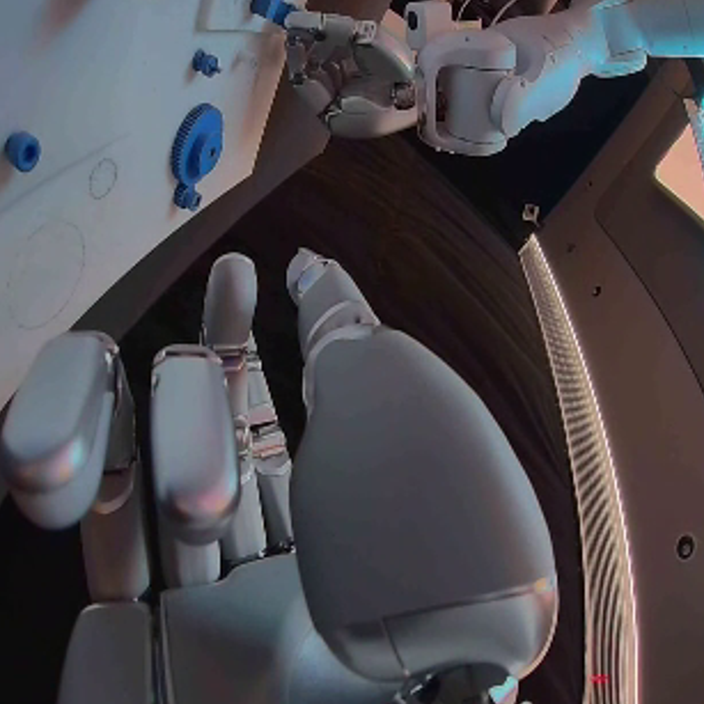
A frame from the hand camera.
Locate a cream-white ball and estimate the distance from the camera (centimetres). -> Can't see any cream-white ball.
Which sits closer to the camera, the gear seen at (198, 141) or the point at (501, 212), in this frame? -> The gear seen at (198, 141).
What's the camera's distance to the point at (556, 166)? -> Approx. 245.0 cm.
